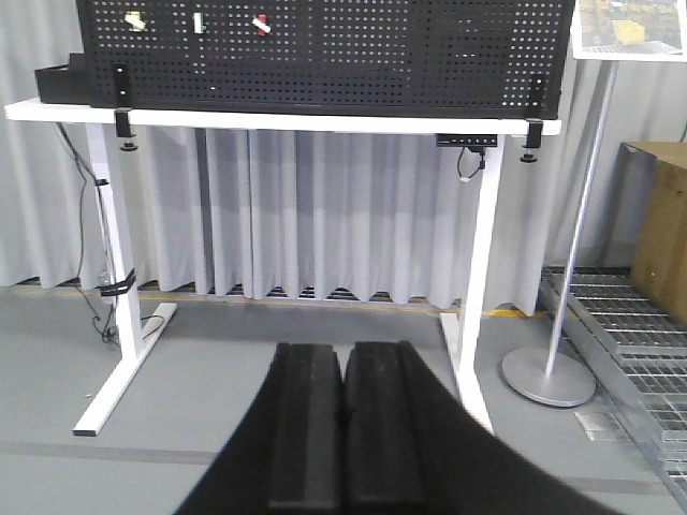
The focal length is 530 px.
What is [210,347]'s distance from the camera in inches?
70.94

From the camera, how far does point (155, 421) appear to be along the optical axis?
147.0cm

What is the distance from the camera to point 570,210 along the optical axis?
6.698 feet

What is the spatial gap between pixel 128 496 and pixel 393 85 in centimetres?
110.4

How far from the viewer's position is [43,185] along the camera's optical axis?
6.488ft

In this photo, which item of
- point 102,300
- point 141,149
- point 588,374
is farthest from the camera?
point 102,300

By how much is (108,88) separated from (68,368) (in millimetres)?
972

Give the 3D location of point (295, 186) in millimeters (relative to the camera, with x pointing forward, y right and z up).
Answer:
(1910, -170, 195)

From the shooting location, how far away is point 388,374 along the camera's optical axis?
0.101m

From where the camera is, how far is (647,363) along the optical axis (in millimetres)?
1519

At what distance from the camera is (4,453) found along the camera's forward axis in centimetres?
133.6

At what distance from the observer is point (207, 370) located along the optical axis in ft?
5.524

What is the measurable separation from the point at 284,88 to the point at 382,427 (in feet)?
3.609

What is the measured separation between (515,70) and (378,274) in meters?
1.099

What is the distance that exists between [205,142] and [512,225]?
115.2 cm

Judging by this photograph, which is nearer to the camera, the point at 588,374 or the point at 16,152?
the point at 588,374

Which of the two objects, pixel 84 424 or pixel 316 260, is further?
pixel 316 260

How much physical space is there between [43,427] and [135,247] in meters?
0.796

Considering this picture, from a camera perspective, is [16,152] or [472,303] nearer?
[472,303]

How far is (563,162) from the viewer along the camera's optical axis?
6.335ft

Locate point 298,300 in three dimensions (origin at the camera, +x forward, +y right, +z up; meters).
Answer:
(2.076, -0.172, -0.240)

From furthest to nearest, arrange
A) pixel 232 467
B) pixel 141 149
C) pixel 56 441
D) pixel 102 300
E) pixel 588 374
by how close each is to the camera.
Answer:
pixel 102 300 → pixel 141 149 → pixel 588 374 → pixel 56 441 → pixel 232 467

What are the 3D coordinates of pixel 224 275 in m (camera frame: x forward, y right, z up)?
(2.046, -0.455, -0.136)
